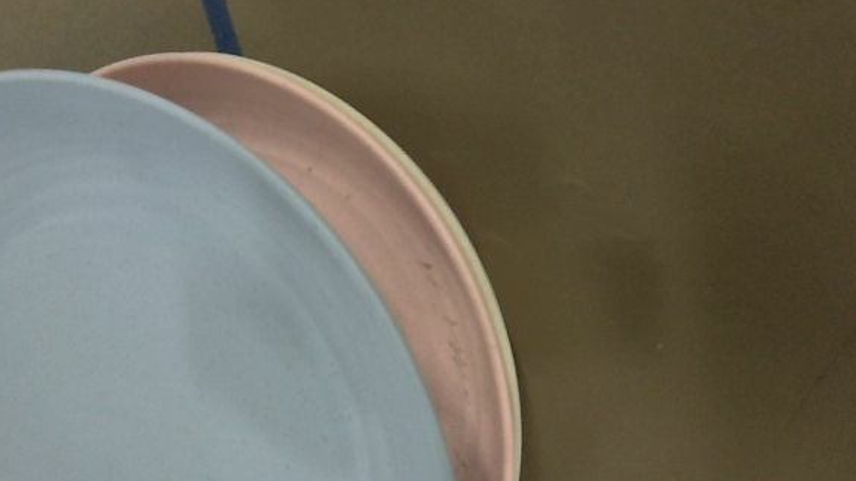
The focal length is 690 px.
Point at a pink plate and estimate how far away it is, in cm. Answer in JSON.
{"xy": [370, 210], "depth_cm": 20.9}
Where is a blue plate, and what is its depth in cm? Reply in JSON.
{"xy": [147, 343], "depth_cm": 19.8}
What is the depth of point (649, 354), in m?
0.20
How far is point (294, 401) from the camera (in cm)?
19.1
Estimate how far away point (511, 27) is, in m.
0.21
